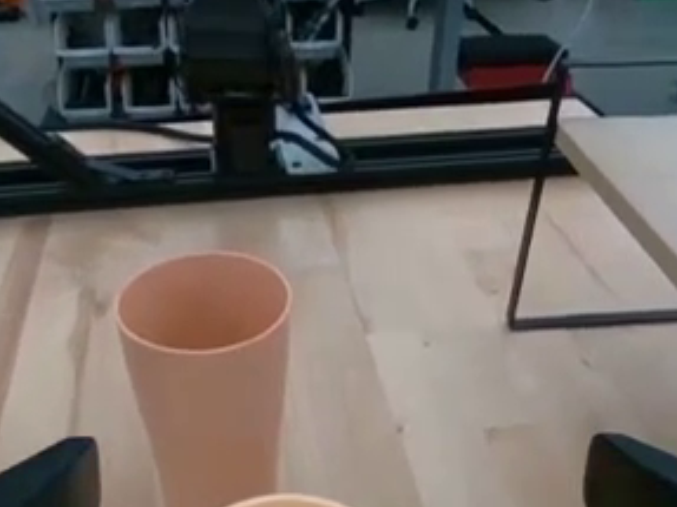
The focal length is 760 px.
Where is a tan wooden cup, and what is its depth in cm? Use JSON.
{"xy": [204, 307], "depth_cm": 36.6}
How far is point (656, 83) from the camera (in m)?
3.029
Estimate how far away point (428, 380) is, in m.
0.479
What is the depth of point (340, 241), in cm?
62.0
